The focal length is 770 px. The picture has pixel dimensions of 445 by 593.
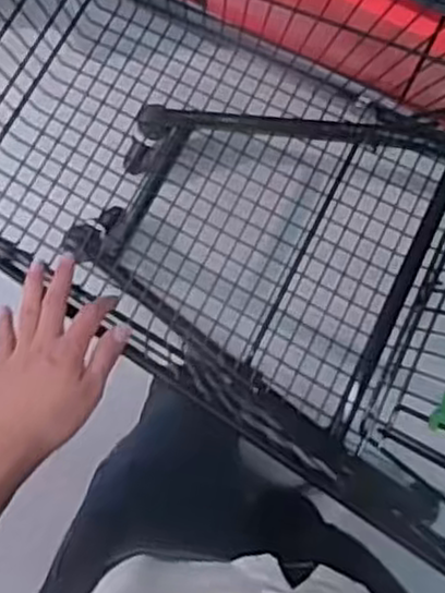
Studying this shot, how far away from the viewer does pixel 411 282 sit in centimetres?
100.5

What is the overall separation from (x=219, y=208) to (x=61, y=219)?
192 mm

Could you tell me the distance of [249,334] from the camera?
0.968 metres

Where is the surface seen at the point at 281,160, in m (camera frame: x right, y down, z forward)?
(0.076, -0.174, 0.968)

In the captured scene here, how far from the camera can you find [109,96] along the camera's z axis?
952 millimetres

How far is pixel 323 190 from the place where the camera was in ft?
3.210

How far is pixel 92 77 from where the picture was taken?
94.8 cm

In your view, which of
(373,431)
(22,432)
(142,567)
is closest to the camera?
(142,567)

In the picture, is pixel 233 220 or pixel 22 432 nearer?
pixel 22 432

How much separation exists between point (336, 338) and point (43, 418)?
49.2cm

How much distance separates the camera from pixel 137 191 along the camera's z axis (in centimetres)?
96.2

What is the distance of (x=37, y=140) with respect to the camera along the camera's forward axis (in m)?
0.942

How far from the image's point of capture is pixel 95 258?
0.955 metres

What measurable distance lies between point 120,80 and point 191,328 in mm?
322

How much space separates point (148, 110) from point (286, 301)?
0.969ft

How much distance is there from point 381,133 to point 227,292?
0.293m

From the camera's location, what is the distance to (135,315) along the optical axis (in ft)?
3.136

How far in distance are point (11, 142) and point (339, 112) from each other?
1.350 ft

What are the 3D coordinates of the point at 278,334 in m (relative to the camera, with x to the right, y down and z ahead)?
(0.071, 0.042, 0.973)

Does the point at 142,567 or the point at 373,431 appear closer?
the point at 142,567

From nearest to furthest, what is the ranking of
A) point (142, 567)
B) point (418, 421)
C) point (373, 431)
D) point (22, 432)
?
1. point (142, 567)
2. point (22, 432)
3. point (418, 421)
4. point (373, 431)

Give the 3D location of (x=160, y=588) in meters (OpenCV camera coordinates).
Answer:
(-0.032, 0.157, 0.472)

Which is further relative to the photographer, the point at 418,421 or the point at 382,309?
the point at 382,309
